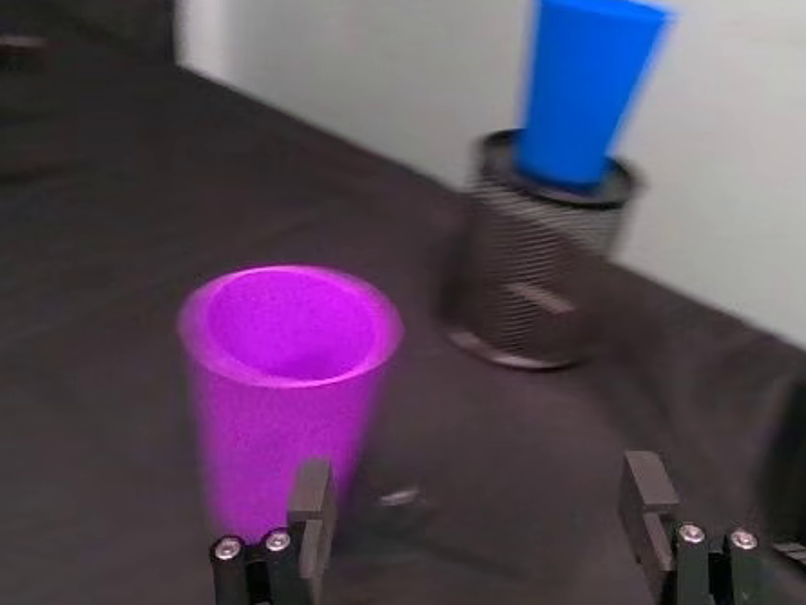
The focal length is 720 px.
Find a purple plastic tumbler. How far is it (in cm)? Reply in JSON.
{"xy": [285, 397], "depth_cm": 20.7}
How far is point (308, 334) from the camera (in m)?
0.268
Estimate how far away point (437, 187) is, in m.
0.540
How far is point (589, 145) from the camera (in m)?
0.330
